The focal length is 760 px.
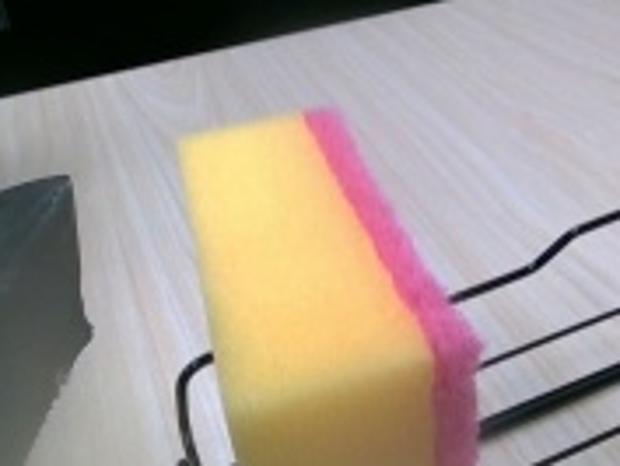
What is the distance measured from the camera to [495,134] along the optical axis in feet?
1.32

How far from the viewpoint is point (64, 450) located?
10.32 inches

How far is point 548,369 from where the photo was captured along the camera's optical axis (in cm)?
27.1

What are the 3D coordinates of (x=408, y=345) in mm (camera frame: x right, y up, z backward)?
(11, -13, -90)

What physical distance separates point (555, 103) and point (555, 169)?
0.228ft

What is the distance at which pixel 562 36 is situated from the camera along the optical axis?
492mm

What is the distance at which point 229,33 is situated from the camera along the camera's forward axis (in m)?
0.87

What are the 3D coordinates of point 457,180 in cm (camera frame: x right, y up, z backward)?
(7.1, 2.6, -37.0)

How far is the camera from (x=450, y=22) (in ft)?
1.74

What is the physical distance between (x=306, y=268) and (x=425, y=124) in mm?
328

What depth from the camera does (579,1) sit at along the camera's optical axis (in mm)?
537

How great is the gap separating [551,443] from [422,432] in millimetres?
173

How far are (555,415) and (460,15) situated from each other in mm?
359

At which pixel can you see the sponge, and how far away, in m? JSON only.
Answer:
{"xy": [334, 359], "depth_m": 0.089}

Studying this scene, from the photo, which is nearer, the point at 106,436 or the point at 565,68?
the point at 106,436

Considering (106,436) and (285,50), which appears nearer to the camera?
(106,436)

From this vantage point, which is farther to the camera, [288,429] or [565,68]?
[565,68]

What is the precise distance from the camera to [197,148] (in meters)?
0.14
